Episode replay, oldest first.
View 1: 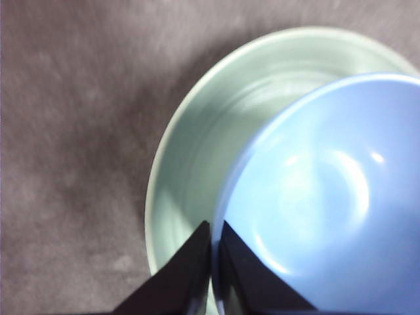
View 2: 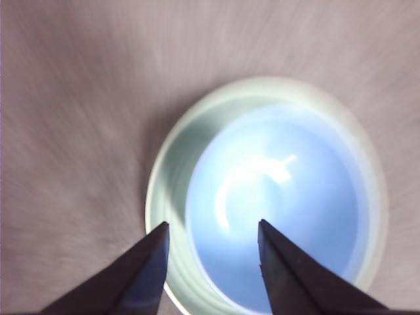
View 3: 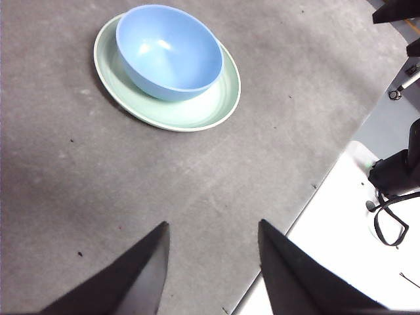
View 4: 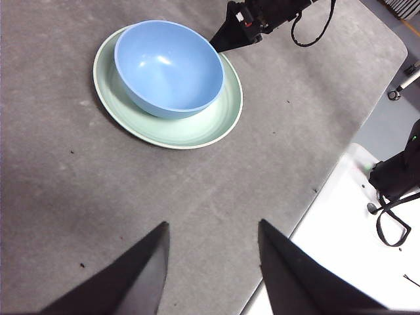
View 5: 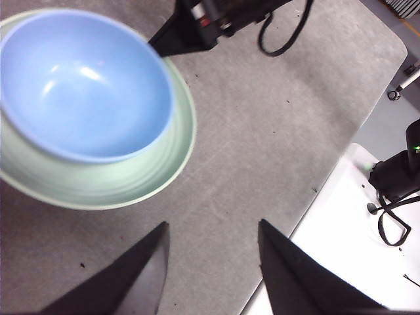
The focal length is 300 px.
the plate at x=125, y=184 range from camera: 28.0 centimeters
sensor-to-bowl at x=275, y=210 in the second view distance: 27.2 centimeters
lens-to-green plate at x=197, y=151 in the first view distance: 16.0 centimeters
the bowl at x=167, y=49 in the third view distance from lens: 43.3 centimeters
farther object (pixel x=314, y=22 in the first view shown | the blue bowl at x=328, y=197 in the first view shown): pixel x=314, y=22 in the first view shown
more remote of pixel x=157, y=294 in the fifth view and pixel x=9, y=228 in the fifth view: pixel x=9, y=228 in the fifth view
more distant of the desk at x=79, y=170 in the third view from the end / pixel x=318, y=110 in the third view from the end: pixel x=318, y=110 in the third view from the end
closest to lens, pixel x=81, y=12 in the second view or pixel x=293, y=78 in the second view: pixel x=81, y=12 in the second view
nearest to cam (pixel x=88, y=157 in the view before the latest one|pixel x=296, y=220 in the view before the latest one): pixel x=88, y=157 in the view before the latest one
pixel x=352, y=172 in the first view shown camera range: 16.3 centimeters
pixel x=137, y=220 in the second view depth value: 24.5 centimeters
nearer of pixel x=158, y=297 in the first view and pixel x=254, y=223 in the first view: pixel x=158, y=297 in the first view
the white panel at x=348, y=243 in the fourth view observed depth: 42.2 centimeters
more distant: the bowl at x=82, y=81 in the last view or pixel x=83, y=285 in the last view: the bowl at x=82, y=81 in the last view
